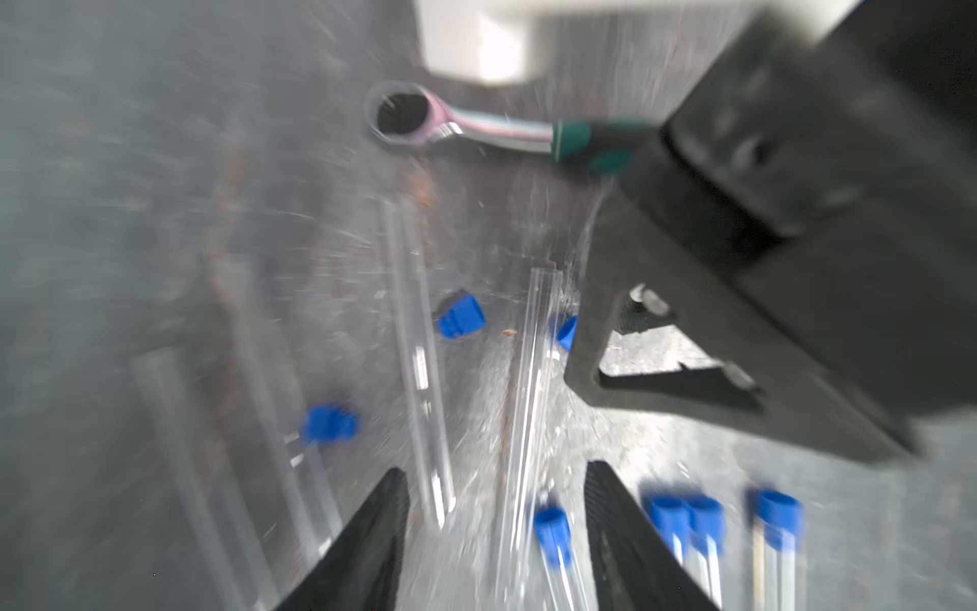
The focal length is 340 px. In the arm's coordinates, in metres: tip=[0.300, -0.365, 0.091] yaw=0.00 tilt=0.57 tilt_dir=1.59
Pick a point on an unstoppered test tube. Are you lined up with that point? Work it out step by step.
Unstoppered test tube: at (523, 401)
Spot straight below the gripper: (495, 422)
Error right in the image ≈ 0.013 m
Error up in the image ≈ 0.010 m
Image right, in the arm's axes = (cos(yaw), sin(yaw)) = (cos(0.00), sin(0.00)) = (1.000, 0.000)
Image up, in the arm's axes = (-sin(yaw), cos(yaw)) = (0.000, 1.000)
Move = error right * image right + error up * image up = 0.013 * (1.000, 0.000) + 0.010 * (0.000, 1.000) = (0.013, 0.010) m
Goal = tip + move = (0.300, -0.365) + (0.013, 0.010) = (0.313, -0.355) m
Distance to move = sqrt(0.013^2 + 0.010^2) = 0.016 m
Lined up (within 0.02 m)? 0.016 < 0.02, so yes
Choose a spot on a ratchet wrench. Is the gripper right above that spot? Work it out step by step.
Ratchet wrench: at (476, 128)
Spot straight below the gripper: (495, 422)
Error right in the image ≈ -0.009 m
Error up in the image ≈ 0.134 m
Image right, in the arm's axes = (cos(yaw), sin(yaw)) = (cos(0.00), sin(0.00)) = (1.000, 0.000)
Image up, in the arm's axes = (-sin(yaw), cos(yaw)) = (0.000, 1.000)
Move = error right * image right + error up * image up = -0.009 * (1.000, 0.000) + 0.134 * (0.000, 1.000) = (-0.009, 0.134) m
Goal = tip + move = (0.300, -0.365) + (-0.009, 0.134) = (0.291, -0.231) m
Distance to move = sqrt((-0.009)^2 + 0.134^2) = 0.134 m
Lined up (within 0.02 m)? 0.134 >= 0.02, so no
